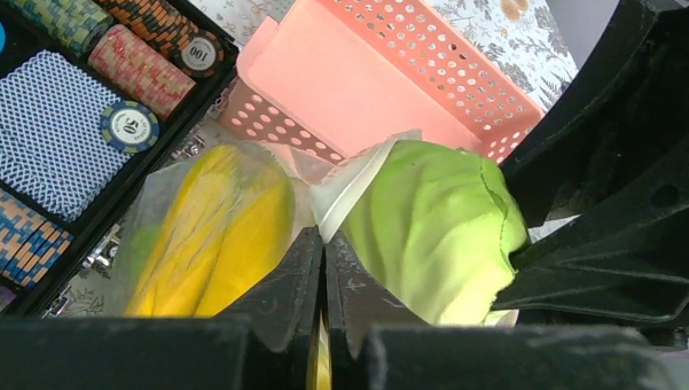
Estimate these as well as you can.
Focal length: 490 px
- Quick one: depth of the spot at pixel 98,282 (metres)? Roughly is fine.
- approximately 0.33 metres
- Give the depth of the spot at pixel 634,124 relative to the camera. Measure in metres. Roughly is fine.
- approximately 0.20 metres
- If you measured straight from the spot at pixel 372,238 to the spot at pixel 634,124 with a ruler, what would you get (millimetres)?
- approximately 119 millimetres
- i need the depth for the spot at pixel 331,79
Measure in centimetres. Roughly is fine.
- approximately 49 centimetres
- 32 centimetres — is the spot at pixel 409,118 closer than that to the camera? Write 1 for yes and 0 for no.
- 0
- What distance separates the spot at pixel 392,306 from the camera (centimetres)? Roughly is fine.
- approximately 9 centimetres
